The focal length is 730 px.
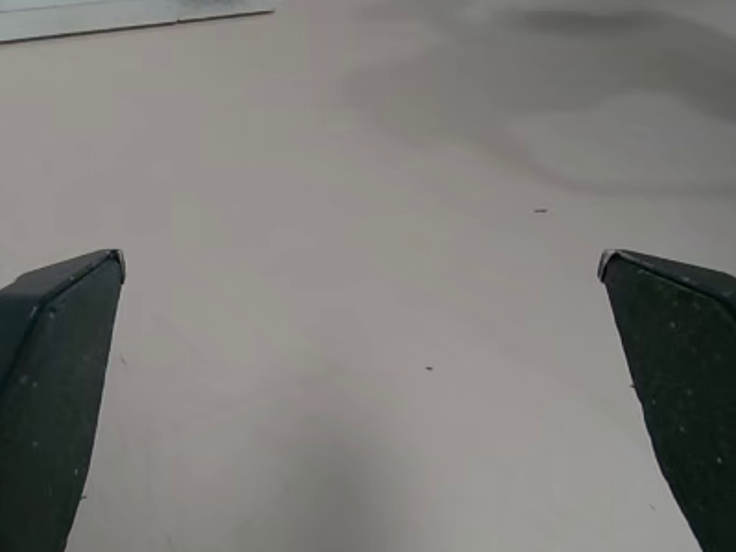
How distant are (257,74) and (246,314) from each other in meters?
0.123

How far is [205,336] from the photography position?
0.190m

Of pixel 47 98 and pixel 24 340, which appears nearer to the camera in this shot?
pixel 24 340

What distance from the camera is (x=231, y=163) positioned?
24.1cm

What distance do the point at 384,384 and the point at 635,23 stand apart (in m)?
0.270

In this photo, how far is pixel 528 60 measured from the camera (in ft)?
1.071

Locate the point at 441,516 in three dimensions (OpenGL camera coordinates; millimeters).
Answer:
(16, -54, -173)

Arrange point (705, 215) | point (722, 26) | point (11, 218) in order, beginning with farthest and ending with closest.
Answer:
point (722, 26) > point (705, 215) > point (11, 218)

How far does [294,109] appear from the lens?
269 millimetres

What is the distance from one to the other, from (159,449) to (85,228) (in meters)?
0.076

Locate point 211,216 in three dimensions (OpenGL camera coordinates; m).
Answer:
(-0.048, 0.018, -0.221)

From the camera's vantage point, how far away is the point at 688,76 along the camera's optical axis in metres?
0.342

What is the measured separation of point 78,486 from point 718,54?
0.372m

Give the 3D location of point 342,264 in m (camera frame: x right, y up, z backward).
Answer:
(-0.008, 0.004, -0.217)

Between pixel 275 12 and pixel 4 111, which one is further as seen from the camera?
pixel 275 12

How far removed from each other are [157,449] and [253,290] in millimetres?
54

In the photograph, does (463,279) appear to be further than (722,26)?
No

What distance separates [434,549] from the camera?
0.167m

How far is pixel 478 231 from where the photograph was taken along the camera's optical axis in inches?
9.46

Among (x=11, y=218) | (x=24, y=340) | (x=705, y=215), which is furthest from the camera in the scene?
(x=705, y=215)

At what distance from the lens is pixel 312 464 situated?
0.569 feet

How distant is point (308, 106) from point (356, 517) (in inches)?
6.28

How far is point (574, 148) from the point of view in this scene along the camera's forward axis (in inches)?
11.19
